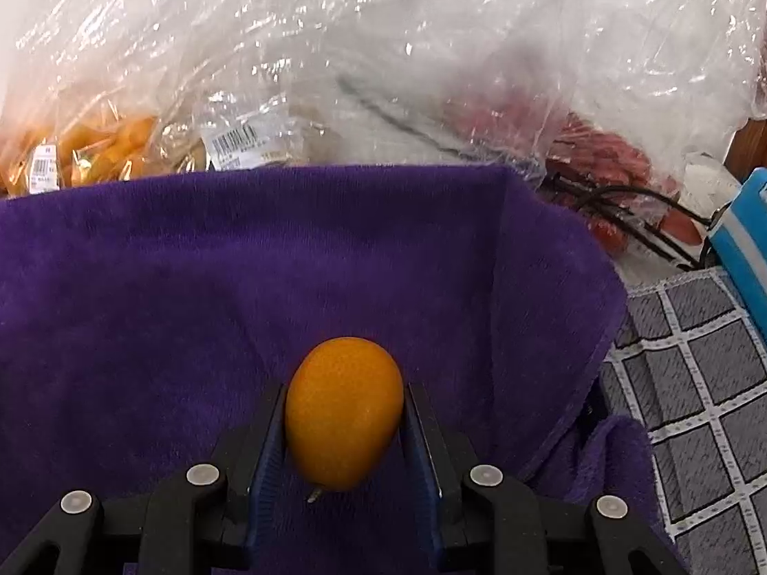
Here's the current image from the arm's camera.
Looking at the oval orange fruit @ (345, 395), how wide is it in meters? 0.029 m
How far into the scene is the oval orange fruit @ (345, 395), counting from the camera in meters? 0.101 m
